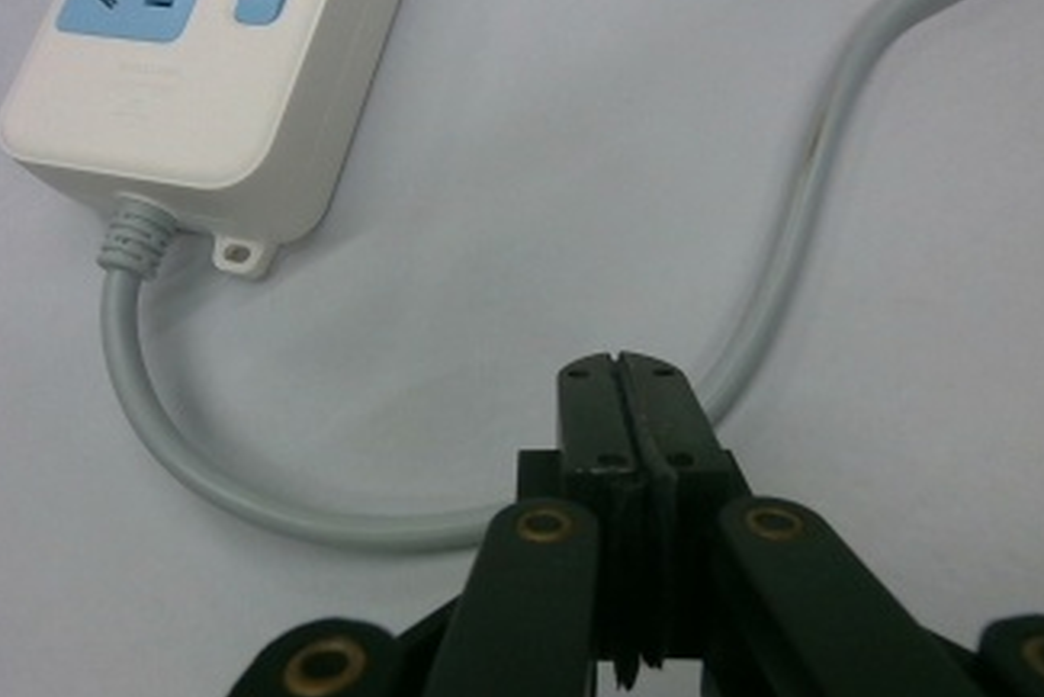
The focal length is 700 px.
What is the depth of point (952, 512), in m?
0.135
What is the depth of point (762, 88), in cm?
16.5
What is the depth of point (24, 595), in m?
0.155
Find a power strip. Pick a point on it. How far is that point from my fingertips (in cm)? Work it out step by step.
Where the fingertips would meet: pixel (622, 403), depth ≈ 11.2 cm
Power strip: pixel (187, 97), depth ≈ 15.0 cm
Ahead = object depth − fingertip depth = 15.0 − 11.2 = 3.8 cm
Right of the fingertips ≈ -9.1 cm
Down from the fingertips ≈ -6.4 cm
Straight-line distance = √(ahead² + right² + down²) = √(3.8² + (-9.1)² + (-6.4)²) = 11.8 cm
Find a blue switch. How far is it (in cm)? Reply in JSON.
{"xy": [261, 11], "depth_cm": 15.4}
